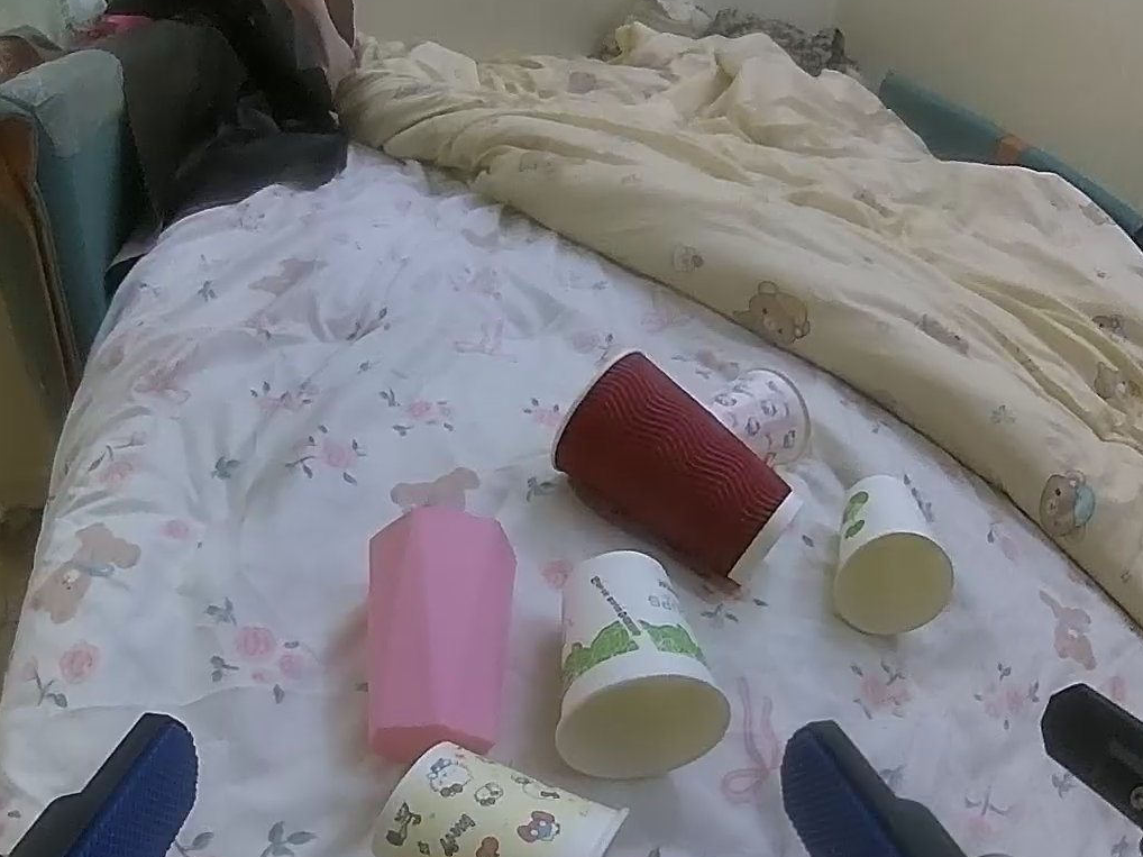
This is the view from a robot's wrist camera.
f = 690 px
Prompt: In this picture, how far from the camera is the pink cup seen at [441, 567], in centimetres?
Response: 28.3

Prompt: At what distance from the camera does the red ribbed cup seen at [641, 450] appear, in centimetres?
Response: 35.9

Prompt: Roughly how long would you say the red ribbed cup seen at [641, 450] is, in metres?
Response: 0.128

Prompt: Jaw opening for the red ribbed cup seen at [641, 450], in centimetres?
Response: 7.6

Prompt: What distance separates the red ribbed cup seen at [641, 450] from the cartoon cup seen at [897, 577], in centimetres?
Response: 16.1

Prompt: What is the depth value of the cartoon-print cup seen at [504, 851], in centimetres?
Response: 20.0

